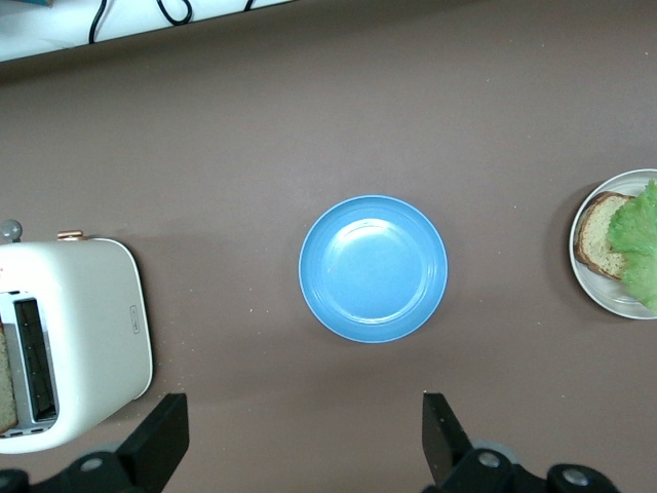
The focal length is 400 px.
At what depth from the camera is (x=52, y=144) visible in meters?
0.570

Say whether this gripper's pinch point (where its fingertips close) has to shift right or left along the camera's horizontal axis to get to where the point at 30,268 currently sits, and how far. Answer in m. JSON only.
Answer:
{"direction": "left", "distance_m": 0.301}

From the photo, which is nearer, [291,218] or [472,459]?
[472,459]

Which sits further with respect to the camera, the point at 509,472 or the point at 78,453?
the point at 78,453

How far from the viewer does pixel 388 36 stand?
0.550 m

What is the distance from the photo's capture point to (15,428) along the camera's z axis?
0.415 metres

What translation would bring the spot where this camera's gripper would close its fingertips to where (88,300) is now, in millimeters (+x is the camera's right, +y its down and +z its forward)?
(-262, -7, 278)

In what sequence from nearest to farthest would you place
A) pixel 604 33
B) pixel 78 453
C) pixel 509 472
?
pixel 509 472, pixel 604 33, pixel 78 453

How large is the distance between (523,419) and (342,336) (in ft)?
0.925

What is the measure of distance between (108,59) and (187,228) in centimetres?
26.9

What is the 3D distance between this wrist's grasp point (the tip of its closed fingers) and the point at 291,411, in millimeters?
438

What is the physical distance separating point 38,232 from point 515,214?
2.239 feet

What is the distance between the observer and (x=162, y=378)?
0.571 meters

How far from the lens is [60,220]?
0.572 metres

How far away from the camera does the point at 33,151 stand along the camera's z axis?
0.571 m

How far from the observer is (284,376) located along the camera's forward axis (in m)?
0.565

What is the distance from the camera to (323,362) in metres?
0.563

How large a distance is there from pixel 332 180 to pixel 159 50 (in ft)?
1.012

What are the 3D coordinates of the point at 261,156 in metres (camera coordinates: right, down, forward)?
(-0.099, -0.132, 0.559)

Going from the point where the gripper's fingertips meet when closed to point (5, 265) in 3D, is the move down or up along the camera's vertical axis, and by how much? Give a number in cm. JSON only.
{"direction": "up", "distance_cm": 4.7}

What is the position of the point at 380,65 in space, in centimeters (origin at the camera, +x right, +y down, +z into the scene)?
(6.7, -25.8, 55.1)

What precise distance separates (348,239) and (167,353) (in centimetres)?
30.7

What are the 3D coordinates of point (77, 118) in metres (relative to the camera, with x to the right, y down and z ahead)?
(-0.367, -0.190, 0.568)

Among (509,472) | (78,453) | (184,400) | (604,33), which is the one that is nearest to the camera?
(509,472)

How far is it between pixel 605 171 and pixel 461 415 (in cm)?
39.4

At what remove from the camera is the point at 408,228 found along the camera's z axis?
541 mm

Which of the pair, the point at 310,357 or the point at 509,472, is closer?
the point at 509,472
